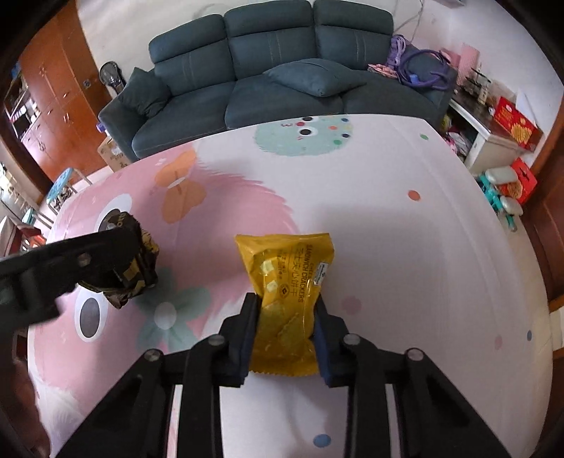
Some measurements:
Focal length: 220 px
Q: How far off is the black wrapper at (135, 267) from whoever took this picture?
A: 111 mm
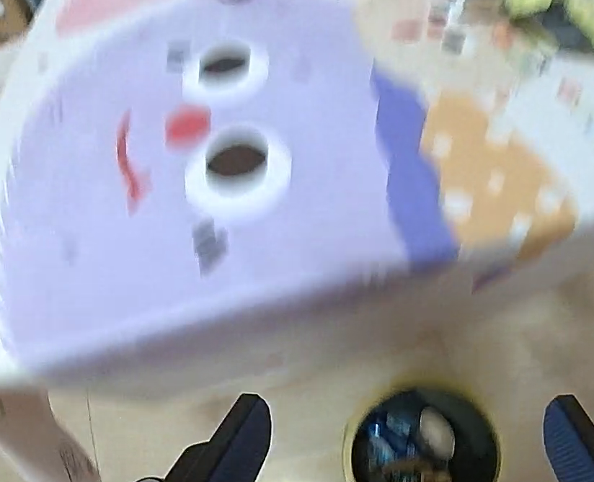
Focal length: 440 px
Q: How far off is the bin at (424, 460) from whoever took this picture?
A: 692 mm
